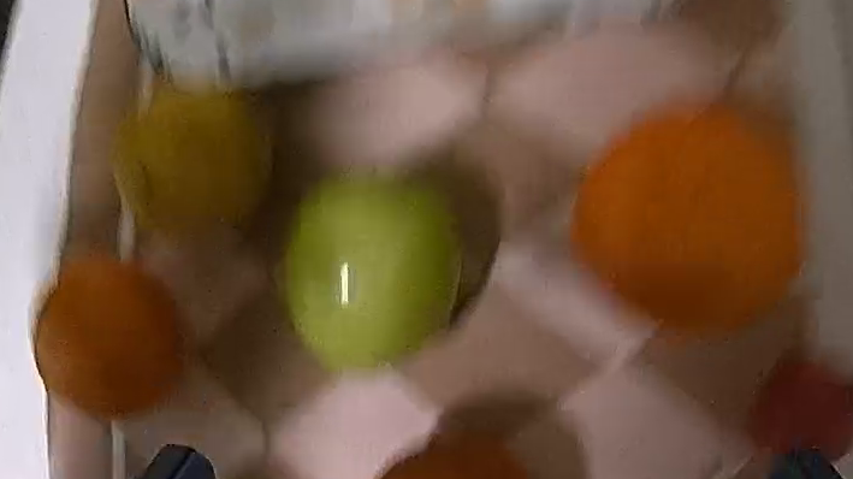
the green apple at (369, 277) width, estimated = 5 centimeters
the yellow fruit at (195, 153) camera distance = 23 centimeters
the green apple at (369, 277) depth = 21 centimeters
